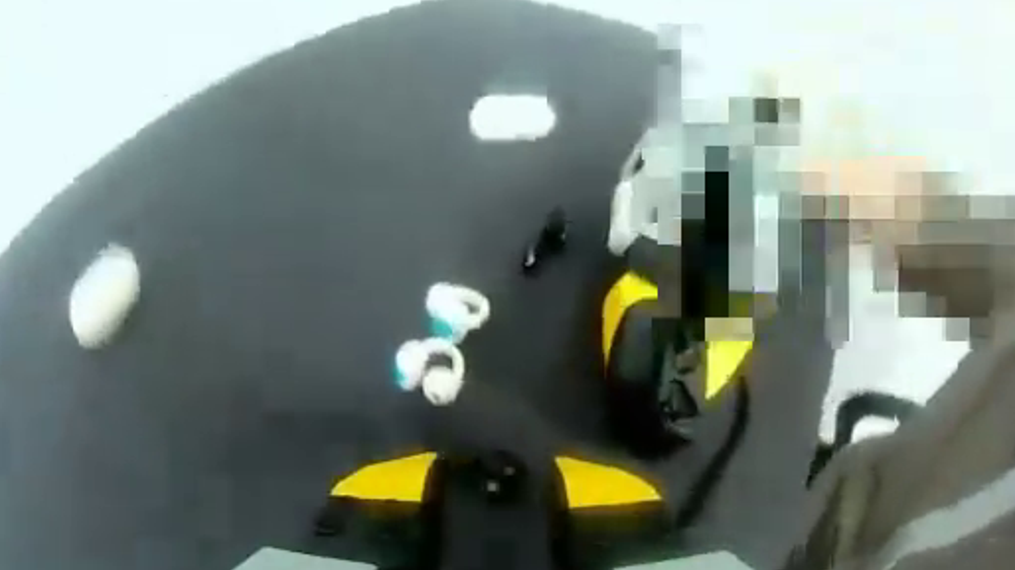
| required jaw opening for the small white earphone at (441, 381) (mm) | 28 |
